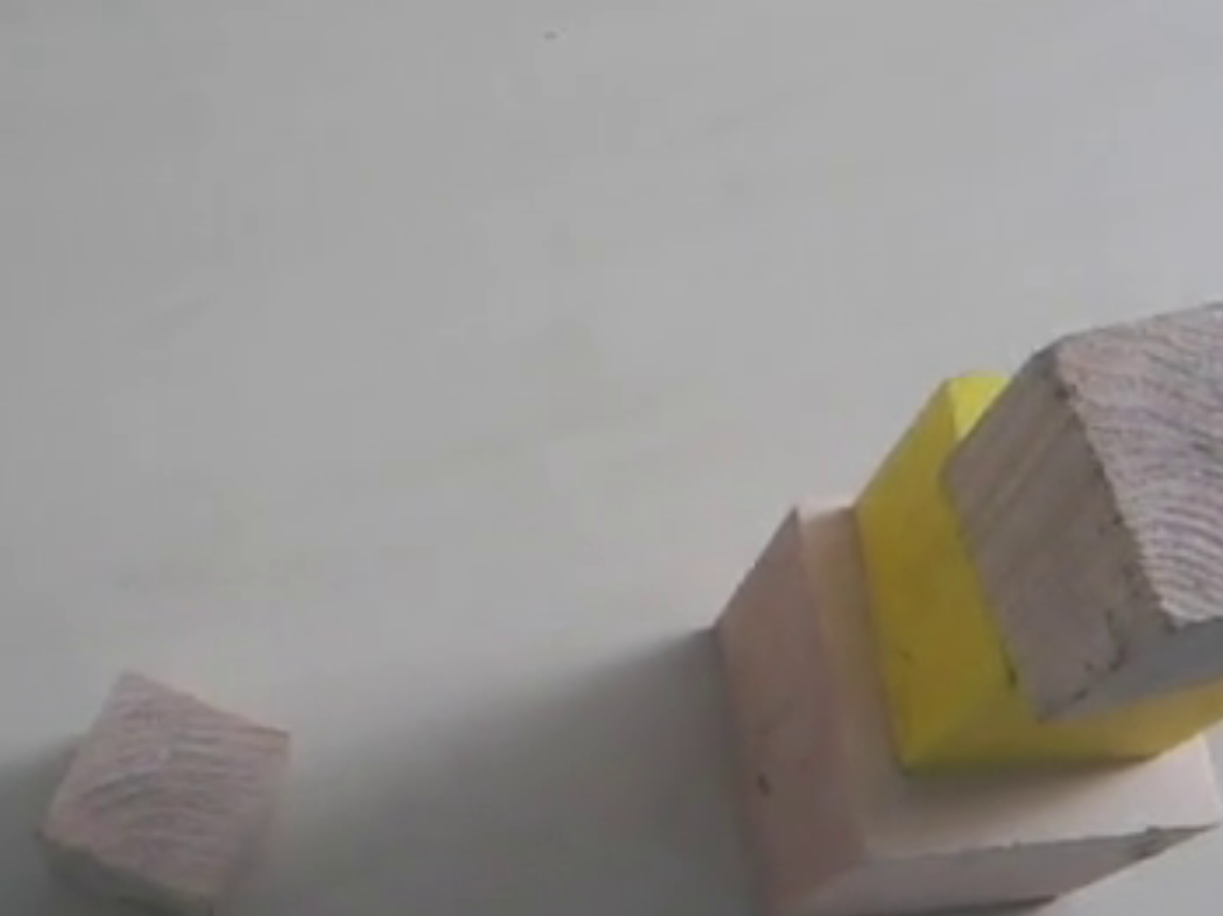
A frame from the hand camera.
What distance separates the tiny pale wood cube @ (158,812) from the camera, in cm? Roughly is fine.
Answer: 35 centimetres
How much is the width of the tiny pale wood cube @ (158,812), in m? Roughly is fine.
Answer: 0.04 metres
